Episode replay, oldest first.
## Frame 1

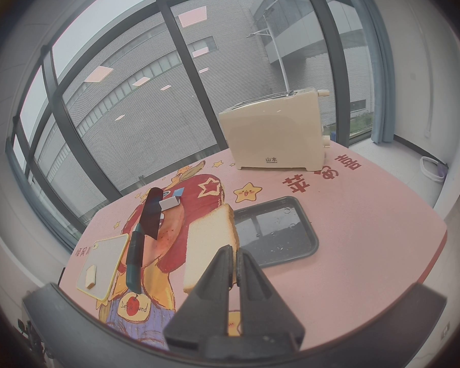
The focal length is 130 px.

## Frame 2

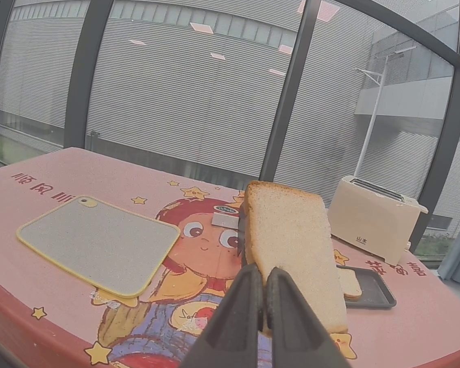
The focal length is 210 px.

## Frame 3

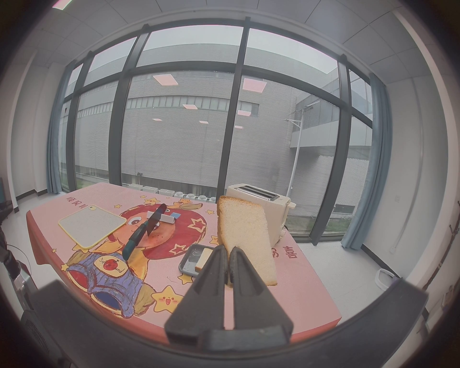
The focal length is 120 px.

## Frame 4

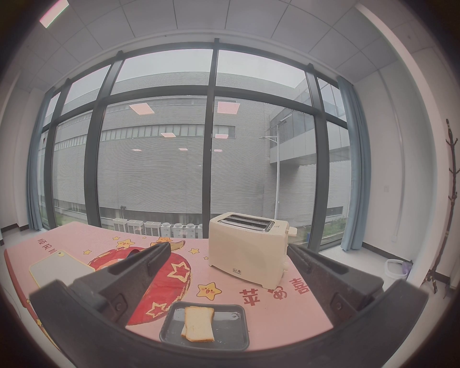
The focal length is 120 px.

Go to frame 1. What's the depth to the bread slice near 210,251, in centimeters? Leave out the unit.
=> 10
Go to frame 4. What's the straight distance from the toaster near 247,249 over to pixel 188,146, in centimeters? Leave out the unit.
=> 122
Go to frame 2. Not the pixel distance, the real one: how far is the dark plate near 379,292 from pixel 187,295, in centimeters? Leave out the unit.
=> 36
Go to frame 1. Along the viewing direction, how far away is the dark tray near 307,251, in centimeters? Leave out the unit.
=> 15
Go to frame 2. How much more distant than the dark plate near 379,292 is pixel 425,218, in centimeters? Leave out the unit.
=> 103
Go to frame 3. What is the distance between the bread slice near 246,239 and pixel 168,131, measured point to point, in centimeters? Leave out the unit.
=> 157
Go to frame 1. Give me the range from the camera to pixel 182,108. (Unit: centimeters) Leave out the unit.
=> 106
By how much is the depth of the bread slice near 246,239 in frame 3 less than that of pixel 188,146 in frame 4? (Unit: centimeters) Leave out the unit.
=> 116
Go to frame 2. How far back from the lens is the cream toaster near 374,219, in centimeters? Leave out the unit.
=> 45
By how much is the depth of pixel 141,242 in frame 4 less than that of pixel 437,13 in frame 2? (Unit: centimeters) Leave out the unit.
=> 41
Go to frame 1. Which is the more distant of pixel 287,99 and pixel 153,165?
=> pixel 153,165
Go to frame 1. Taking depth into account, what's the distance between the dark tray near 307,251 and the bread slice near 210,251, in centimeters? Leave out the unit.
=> 13
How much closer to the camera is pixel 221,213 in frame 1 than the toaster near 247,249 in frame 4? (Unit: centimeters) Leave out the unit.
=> 17
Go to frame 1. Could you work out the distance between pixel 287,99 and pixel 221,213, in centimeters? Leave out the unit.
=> 23
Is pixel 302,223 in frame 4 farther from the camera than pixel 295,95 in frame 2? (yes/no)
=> yes
